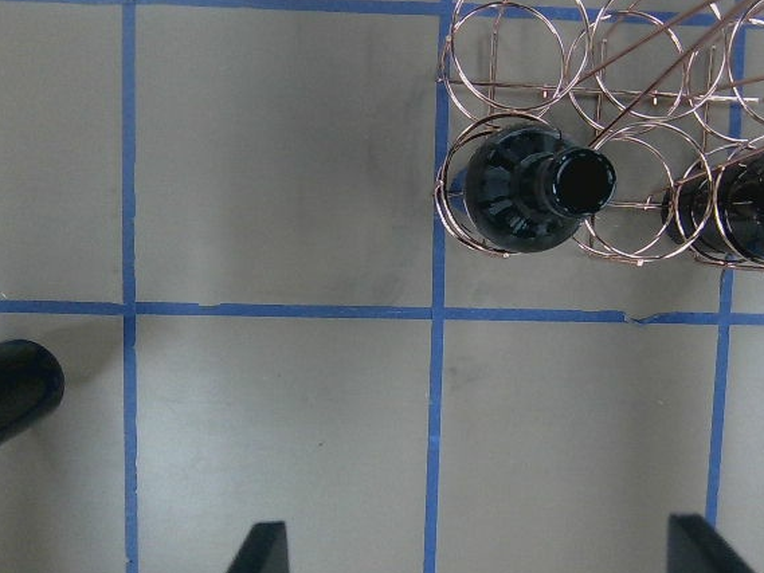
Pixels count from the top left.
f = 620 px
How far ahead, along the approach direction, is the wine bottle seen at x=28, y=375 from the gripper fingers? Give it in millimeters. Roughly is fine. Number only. 291
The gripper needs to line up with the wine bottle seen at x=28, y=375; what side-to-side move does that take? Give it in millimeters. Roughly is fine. left: 303
